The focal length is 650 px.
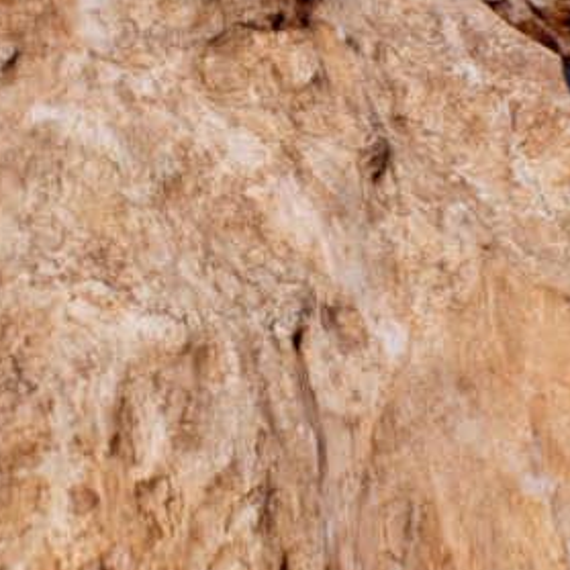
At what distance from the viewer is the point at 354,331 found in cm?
2012

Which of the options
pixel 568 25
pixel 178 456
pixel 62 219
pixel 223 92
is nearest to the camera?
pixel 178 456

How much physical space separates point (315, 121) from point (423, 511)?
12337 mm

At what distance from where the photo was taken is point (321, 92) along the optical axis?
77.7 ft

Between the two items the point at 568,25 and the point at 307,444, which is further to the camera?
the point at 568,25

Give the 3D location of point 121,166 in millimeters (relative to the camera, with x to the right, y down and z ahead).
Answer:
(-4385, -3160, 16864)

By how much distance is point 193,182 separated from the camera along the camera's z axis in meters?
18.2

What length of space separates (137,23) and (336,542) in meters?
15.3

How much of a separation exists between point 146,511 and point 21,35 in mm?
12364

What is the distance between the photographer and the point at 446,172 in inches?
1098

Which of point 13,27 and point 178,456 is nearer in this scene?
point 178,456

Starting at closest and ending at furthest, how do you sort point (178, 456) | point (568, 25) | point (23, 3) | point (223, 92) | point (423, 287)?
point (178, 456) < point (23, 3) < point (223, 92) < point (423, 287) < point (568, 25)

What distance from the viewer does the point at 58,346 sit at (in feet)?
43.1

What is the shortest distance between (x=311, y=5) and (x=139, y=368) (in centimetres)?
1715

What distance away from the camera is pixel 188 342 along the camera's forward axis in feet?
49.0

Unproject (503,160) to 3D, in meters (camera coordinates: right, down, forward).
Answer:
(9.41, -5.68, 29.99)

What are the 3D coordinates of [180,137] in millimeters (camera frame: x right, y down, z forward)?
(-3092, -4359, 18755)

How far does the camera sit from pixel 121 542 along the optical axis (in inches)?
516

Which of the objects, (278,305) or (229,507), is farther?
(278,305)

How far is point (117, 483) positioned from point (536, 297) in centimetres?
1703

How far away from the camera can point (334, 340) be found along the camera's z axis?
63.6 feet

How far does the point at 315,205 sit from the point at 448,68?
1435cm

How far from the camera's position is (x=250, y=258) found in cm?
1851
